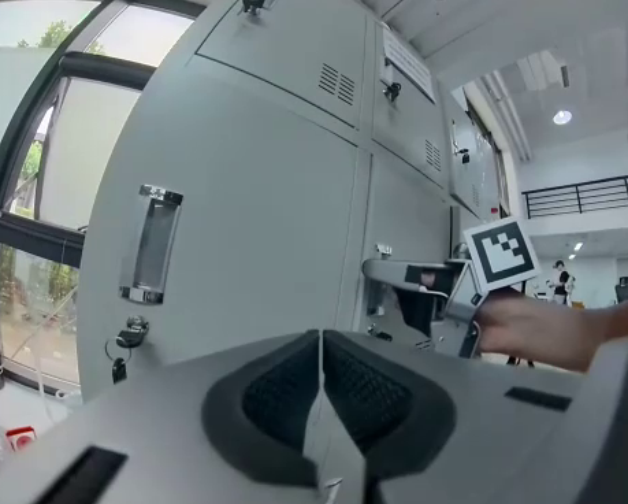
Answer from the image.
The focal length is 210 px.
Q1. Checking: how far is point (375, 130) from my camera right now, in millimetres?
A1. About 319mm

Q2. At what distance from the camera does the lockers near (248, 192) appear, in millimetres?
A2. About 212mm

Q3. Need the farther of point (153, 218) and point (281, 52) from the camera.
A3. Point (281, 52)

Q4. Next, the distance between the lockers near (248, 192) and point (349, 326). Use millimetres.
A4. About 221mm

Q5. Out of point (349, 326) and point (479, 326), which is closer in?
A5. Point (479, 326)

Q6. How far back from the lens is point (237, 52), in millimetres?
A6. About 192mm

